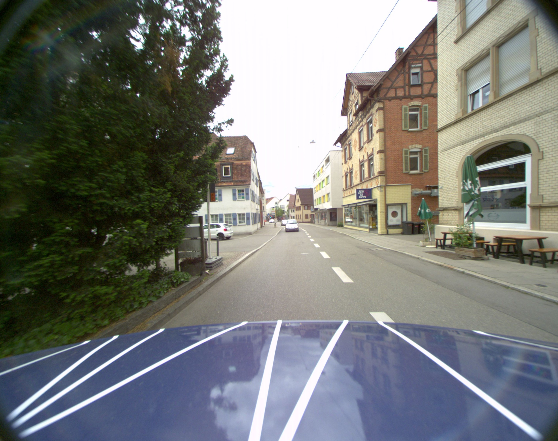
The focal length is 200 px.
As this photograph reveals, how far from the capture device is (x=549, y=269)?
18.2 ft

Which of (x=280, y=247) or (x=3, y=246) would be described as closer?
(x=3, y=246)

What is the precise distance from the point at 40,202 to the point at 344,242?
1384cm

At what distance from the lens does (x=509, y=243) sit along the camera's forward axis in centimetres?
673

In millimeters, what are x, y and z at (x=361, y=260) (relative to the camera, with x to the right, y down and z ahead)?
(3302, 1520, 7969)

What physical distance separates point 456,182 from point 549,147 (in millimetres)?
2949

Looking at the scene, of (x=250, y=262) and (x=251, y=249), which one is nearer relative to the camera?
(x=250, y=262)

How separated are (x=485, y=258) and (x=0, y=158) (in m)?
9.93

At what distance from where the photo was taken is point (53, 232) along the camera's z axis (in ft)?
6.84

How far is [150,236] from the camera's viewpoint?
297cm

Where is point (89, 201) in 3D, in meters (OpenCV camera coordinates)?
(-1.98, -0.22, 2.04)

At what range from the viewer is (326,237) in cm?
1730

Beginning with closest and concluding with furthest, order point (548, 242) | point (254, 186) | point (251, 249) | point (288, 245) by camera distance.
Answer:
1. point (548, 242)
2. point (251, 249)
3. point (288, 245)
4. point (254, 186)

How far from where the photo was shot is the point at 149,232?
10.2 feet

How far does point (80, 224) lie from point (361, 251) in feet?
33.5

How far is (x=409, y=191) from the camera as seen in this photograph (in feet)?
49.7

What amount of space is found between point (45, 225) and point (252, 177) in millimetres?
21966

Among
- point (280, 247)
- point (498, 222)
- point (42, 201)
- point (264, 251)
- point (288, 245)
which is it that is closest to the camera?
point (42, 201)

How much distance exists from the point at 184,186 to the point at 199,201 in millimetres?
506

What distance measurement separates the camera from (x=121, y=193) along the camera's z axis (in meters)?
2.27

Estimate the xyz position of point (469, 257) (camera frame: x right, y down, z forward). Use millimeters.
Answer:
(6231, 1139, 6457)

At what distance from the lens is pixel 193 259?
516 cm

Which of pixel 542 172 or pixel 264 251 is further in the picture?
pixel 264 251
